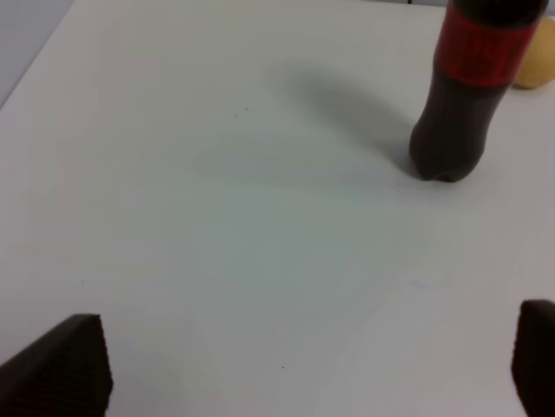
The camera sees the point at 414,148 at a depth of 465 mm.
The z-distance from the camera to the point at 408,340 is 370 mm.
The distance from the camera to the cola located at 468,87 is 379 mm.
